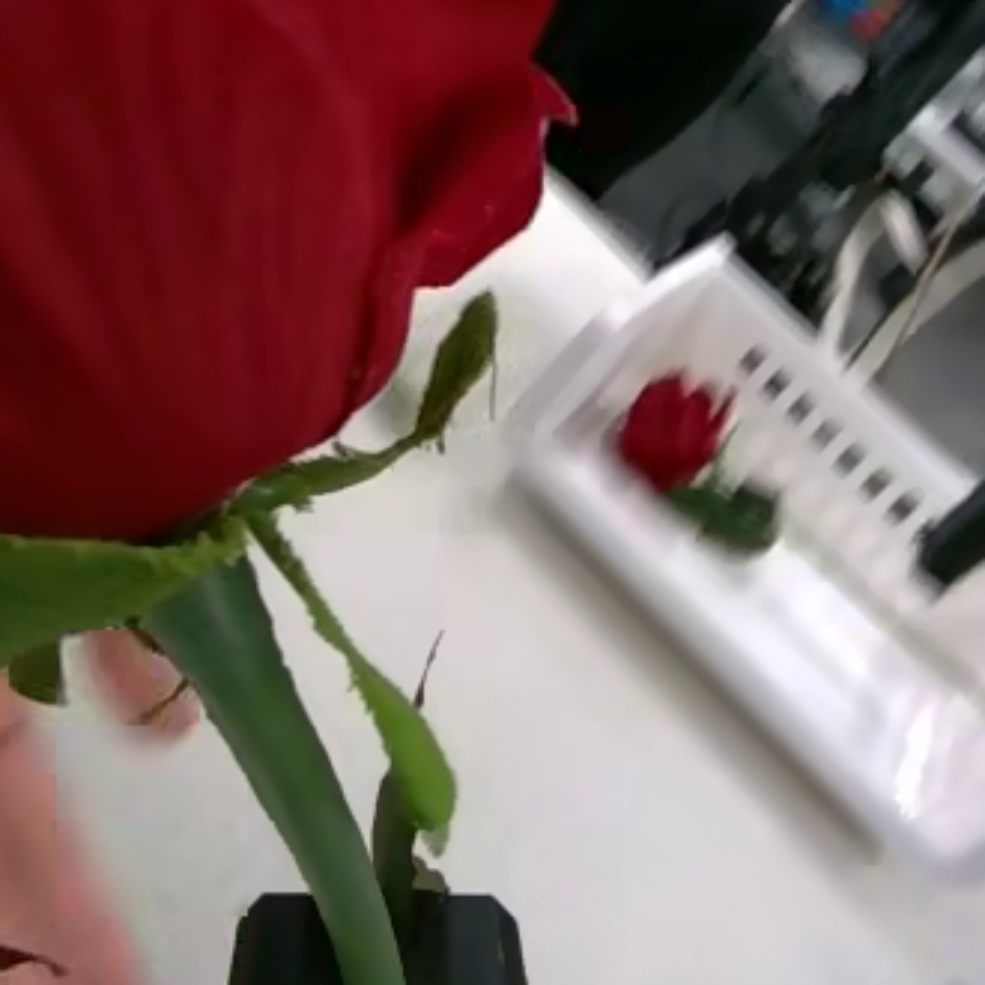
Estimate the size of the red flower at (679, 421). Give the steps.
True span ≈ 7.4 cm
Endpoints: (642, 477), (704, 385)
Apparent span = √((704 − 642)² + (477 − 385)²) = 111 px
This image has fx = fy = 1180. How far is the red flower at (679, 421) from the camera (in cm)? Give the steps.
Distance = focal length × true span ÷ apparent span = 1180 × 7.4 ÷ 111 = 78.7 cm
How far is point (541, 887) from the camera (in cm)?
51.6
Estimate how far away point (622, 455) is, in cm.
78.2
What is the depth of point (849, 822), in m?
0.67
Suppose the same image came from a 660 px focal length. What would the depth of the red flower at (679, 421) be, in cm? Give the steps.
Distance = focal length × true span ÷ apparent span = 660 × 7.4 ÷ 111 = 44.0 cm
